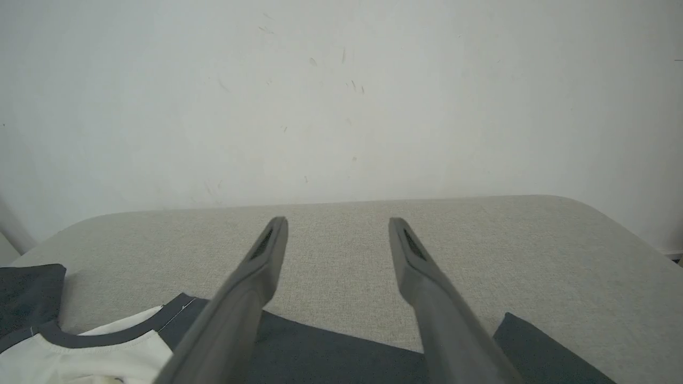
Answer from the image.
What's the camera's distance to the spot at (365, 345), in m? 0.241
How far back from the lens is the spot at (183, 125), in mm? 607
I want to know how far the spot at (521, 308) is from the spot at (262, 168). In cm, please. 56.6
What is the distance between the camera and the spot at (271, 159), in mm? 636
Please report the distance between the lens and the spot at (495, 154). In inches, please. 23.4
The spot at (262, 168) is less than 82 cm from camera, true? yes
